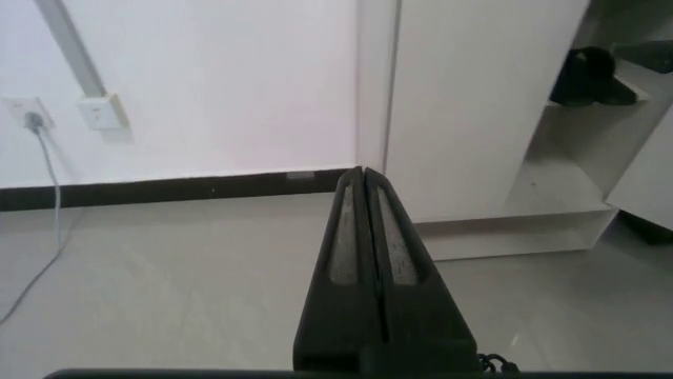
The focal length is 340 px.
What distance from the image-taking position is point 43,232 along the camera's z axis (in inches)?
27.18

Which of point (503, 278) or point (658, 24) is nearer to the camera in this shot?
point (658, 24)

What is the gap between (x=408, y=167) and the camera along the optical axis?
1.598 ft

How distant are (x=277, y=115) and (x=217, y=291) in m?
0.335

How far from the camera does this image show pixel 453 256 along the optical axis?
25.07 inches

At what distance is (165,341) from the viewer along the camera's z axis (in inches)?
21.03

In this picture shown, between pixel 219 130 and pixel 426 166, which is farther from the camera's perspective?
pixel 219 130

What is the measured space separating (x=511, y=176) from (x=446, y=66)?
8.36 inches

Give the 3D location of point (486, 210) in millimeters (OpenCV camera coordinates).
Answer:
(247, 26, 553)

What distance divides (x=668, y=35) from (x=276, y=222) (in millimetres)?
678

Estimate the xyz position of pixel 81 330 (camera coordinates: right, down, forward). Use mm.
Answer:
(-403, 218, 549)

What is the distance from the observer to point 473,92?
1.389ft

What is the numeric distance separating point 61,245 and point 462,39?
0.779m

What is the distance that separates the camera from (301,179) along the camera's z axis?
2.432 ft

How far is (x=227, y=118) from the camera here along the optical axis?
64.9cm

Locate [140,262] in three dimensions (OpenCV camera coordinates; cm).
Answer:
(-35.7, 12.7, 63.8)

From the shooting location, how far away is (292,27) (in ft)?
1.855

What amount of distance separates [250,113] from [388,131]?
30.9cm

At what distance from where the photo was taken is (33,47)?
0.550 metres

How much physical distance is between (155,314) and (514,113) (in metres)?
0.623
